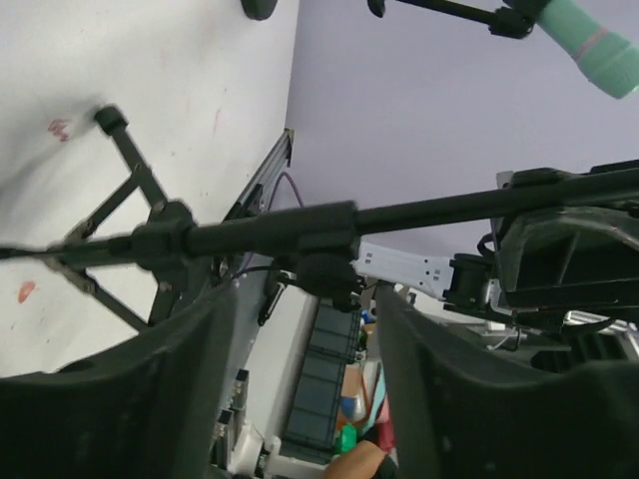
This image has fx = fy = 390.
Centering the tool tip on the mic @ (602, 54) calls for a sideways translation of 11.6 inches right.
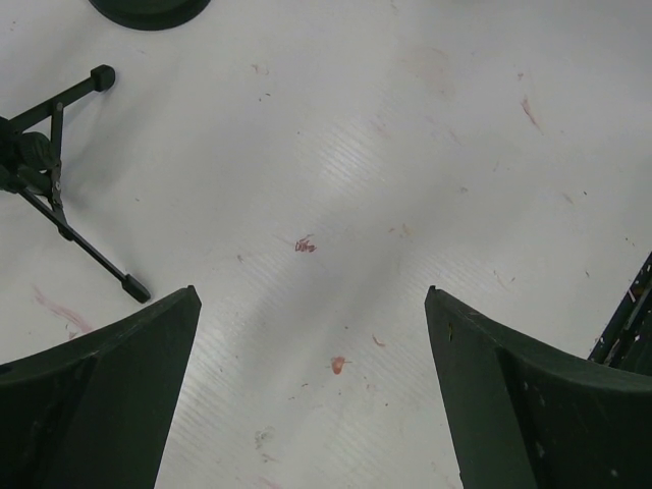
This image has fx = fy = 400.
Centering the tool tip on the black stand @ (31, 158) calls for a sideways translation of 6.4 inches left.
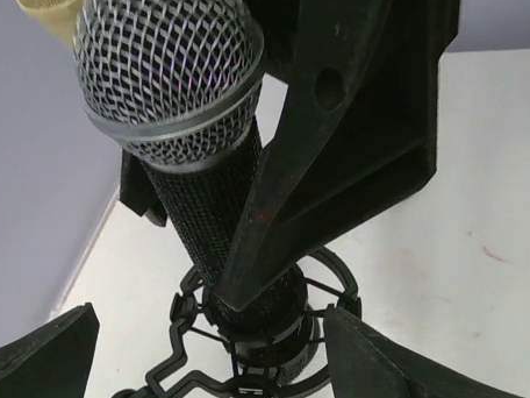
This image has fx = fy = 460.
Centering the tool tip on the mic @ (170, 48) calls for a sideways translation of 0.3 inches left.
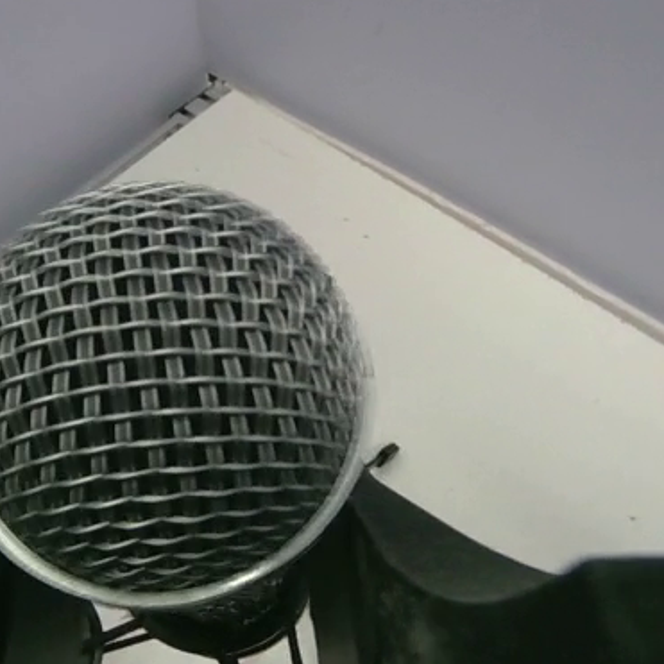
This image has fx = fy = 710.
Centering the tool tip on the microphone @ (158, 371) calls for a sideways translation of 0.1 inches left.
